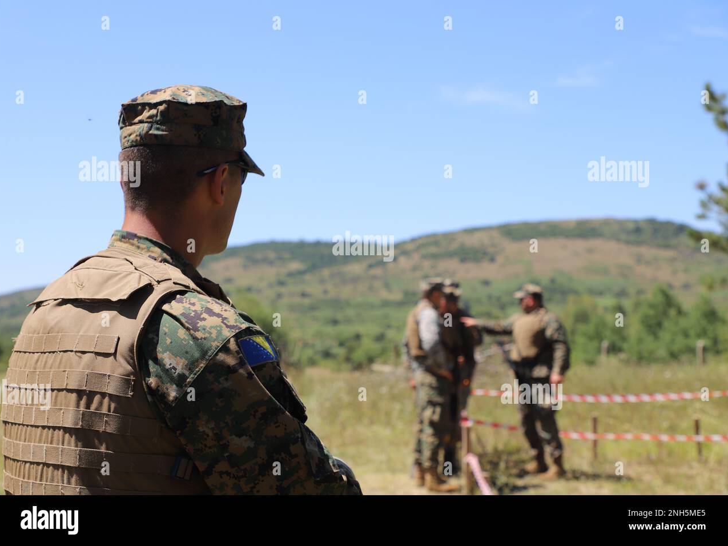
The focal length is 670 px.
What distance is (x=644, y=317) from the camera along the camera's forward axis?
36.3 metres

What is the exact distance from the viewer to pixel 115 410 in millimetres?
1587

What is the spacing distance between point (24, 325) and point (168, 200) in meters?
0.53

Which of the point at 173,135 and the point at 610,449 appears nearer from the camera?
the point at 173,135

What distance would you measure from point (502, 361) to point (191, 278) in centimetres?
1754

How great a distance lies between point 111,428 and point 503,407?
1163 centimetres

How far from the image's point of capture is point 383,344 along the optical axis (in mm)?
51752

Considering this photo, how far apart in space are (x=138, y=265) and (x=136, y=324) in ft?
0.71

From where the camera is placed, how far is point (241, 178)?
2011 millimetres

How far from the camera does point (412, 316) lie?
8.45m

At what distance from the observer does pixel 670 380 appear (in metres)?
14.0

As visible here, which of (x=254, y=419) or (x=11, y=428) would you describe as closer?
(x=254, y=419)

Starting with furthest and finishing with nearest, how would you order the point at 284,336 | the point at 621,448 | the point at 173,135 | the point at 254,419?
the point at 284,336, the point at 621,448, the point at 173,135, the point at 254,419

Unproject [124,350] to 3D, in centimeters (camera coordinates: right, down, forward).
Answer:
(-57, 18, 158)

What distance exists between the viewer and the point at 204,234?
75.8 inches

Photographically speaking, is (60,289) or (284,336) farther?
(284,336)

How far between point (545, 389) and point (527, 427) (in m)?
0.64

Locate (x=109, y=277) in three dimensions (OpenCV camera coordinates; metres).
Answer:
(-0.66, 0.01, 1.72)

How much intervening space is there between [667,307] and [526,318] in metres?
30.9

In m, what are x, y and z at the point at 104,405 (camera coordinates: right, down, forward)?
(-0.62, 0.32, 1.60)

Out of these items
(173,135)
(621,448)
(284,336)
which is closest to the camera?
(173,135)

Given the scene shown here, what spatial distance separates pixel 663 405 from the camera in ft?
37.9

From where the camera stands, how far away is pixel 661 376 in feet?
47.6
